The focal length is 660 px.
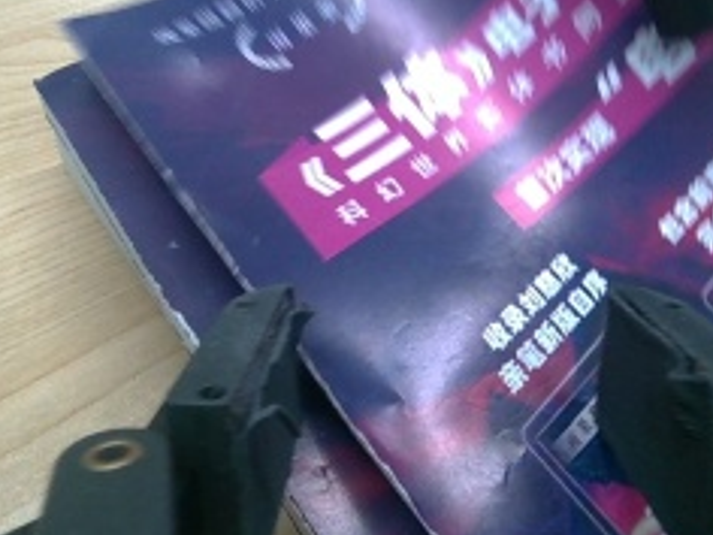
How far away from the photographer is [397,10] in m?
0.161

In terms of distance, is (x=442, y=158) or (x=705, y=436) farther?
(x=442, y=158)

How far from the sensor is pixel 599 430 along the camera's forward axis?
0.092m

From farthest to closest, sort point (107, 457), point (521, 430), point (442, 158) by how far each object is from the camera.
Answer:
point (442, 158) > point (521, 430) > point (107, 457)

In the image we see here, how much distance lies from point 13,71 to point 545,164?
0.500 feet

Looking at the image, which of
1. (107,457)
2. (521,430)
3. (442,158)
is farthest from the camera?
(442,158)

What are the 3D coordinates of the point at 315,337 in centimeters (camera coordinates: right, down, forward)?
(-0.6, 1.0, 9.6)

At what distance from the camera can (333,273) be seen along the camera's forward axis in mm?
104

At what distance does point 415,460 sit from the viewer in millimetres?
89

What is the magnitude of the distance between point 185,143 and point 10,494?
0.240 feet

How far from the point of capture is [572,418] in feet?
0.308

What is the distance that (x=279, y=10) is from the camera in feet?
0.522

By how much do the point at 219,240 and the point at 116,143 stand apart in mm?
37

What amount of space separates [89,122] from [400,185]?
6.1 cm

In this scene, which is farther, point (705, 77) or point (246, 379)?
point (705, 77)

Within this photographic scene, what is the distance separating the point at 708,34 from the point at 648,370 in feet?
0.346

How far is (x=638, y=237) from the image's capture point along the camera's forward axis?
0.399ft

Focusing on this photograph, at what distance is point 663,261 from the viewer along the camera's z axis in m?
0.118

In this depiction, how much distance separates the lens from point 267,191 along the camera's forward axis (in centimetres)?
11.6

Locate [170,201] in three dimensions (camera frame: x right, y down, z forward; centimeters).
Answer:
(-3.2, -1.1, 11.6)

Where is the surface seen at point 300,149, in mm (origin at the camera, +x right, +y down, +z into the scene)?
(-11, -22, 127)

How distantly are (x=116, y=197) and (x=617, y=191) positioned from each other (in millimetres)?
95

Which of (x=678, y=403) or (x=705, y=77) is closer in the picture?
(x=678, y=403)
